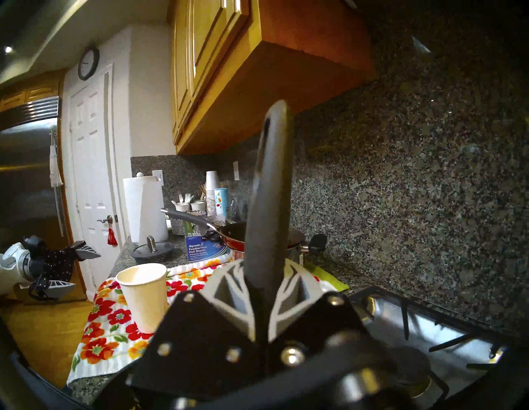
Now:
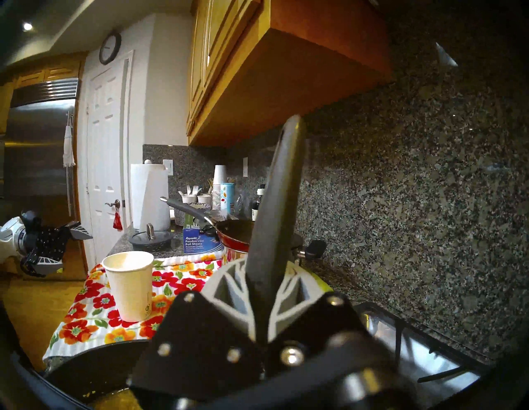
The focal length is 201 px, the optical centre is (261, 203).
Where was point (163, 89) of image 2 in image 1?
[145, 100]
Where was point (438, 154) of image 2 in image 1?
[422, 144]
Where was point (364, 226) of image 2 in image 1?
[359, 216]
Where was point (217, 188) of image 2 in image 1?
[211, 194]
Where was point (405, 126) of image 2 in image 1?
[390, 121]
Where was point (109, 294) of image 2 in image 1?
[122, 309]
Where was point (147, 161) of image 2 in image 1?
[139, 174]
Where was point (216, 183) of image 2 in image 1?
[209, 189]
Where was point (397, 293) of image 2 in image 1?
[397, 275]
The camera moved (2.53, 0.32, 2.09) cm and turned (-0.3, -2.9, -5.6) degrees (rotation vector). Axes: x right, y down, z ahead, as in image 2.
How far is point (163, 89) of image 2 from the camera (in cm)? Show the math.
In image 1: (145, 100)
Lens distortion: too large to triangulate
Depth ≈ 134.1 cm
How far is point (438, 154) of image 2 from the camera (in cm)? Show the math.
In image 1: (422, 144)
Lens distortion: too large to triangulate
Depth ≈ 29.1 cm
